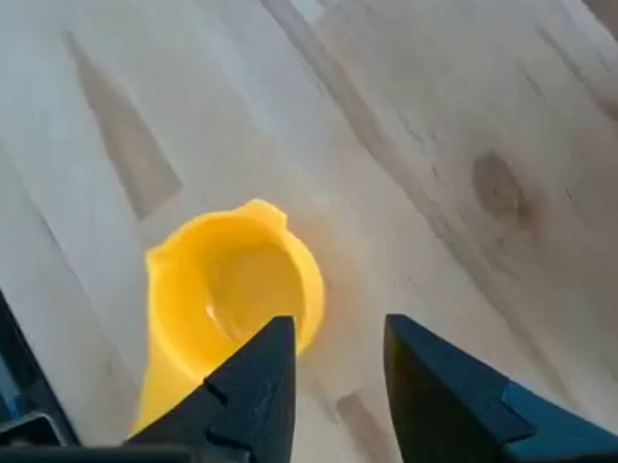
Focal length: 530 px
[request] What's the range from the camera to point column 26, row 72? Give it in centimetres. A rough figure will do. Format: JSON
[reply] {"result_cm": 30}
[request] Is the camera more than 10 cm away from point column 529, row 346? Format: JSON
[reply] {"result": true}
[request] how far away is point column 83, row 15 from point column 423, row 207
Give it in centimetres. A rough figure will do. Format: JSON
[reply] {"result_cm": 21}
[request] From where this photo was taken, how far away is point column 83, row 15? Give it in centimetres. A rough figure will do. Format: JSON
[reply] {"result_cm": 28}
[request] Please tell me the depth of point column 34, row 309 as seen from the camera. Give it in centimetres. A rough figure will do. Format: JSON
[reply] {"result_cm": 29}
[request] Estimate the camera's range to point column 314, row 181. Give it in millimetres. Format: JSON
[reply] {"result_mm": 240}
